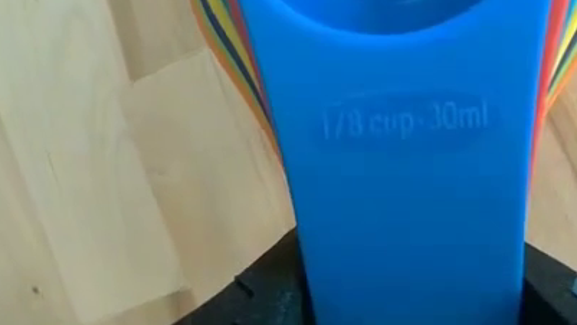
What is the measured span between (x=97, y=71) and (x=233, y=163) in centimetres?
5.8

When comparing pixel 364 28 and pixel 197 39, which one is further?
pixel 197 39

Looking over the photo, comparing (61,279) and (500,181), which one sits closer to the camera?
(500,181)

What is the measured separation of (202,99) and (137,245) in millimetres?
54

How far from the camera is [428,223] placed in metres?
0.070

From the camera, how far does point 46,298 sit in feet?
0.576

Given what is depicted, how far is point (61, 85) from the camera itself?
0.563 feet

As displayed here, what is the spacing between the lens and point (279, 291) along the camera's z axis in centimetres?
7.2

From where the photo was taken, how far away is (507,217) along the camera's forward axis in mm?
67

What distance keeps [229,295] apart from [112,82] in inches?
4.59

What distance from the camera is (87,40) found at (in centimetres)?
16.8

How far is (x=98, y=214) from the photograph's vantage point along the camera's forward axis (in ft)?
0.554

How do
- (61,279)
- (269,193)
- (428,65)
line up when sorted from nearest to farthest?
(428,65), (269,193), (61,279)

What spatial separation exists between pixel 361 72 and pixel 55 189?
0.140 meters

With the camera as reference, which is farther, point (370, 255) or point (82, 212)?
point (82, 212)

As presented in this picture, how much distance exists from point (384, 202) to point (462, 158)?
0.044 feet

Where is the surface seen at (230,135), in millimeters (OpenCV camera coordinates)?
(-18, -9, 155)

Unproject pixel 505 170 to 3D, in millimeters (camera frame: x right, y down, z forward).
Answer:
(32, 1, 66)

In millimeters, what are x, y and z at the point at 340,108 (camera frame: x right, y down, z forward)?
(8, -8, 70)

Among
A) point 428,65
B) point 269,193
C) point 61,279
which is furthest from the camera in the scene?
point 61,279

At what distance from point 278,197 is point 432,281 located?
83 mm

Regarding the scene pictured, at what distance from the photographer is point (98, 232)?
6.66 inches

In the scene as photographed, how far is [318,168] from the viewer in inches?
2.85
